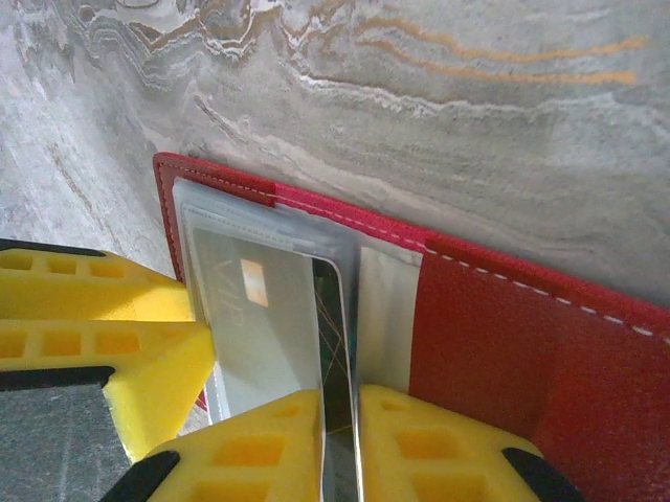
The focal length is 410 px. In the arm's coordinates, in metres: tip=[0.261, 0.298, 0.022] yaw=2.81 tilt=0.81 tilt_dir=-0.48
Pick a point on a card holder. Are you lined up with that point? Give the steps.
Card holder: at (534, 350)
Where the gripper would land if it went straight down: (341, 405)
Offset right in the picture ≈ 0.037 m
Offset up in the picture ≈ 0.029 m
Picture right, in the arm's axes = (cos(yaw), sin(yaw)) = (cos(2.81), sin(2.81)) = (-0.946, 0.326)
Picture up, in the arm's axes = (-sin(yaw), cos(yaw)) = (-0.326, -0.946)
Move = offset right · picture right + offset up · picture up = 0.037 · (-0.946, 0.326) + 0.029 · (-0.326, -0.946) = (-0.044, -0.015) m
Goal = tip + move = (0.261, 0.298) + (-0.044, -0.015) = (0.217, 0.283) m
Distance to move = √((-0.044)² + (-0.015)²) = 0.046 m
Lined up (within 0.02 m)? 0.046 ≥ 0.02, so no
